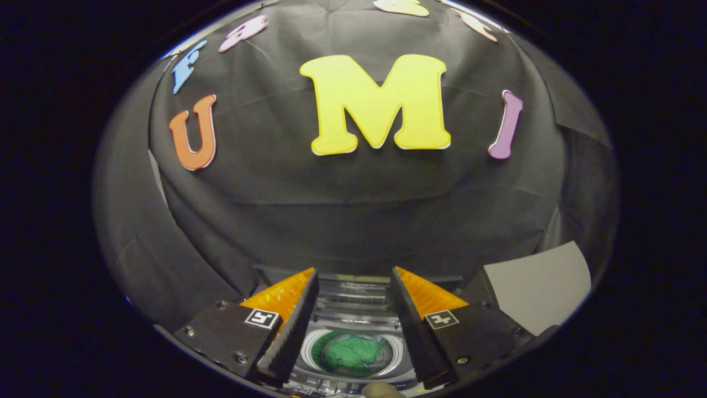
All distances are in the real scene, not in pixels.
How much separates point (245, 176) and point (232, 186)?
0.078 meters

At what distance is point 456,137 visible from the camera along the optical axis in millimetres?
405

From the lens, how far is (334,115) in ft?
1.241

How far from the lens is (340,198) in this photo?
509 millimetres

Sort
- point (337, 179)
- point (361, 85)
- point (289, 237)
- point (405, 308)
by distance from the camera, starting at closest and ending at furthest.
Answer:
point (405, 308)
point (361, 85)
point (337, 179)
point (289, 237)

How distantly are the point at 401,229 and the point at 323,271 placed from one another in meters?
0.406

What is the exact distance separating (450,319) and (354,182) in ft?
1.458

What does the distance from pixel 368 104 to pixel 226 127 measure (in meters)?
0.421

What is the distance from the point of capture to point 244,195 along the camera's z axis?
506 millimetres

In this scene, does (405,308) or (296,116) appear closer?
(405,308)

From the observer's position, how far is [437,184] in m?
0.486

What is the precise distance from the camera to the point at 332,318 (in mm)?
321

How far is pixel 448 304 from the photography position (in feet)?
0.257

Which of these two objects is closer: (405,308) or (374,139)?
(405,308)

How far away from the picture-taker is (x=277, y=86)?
0.327m

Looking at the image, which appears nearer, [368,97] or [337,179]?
[368,97]

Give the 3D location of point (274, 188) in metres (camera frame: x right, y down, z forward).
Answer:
(-0.251, -0.043, 0.492)

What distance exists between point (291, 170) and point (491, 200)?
682 millimetres

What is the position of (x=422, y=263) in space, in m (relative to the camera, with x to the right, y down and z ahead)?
(0.270, 0.305, 0.670)

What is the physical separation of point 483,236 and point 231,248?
113.3 cm

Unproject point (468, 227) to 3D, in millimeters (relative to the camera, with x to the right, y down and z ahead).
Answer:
(416, 117, 576)

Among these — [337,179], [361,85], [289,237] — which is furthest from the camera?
[289,237]

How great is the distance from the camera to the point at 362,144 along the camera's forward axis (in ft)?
1.389
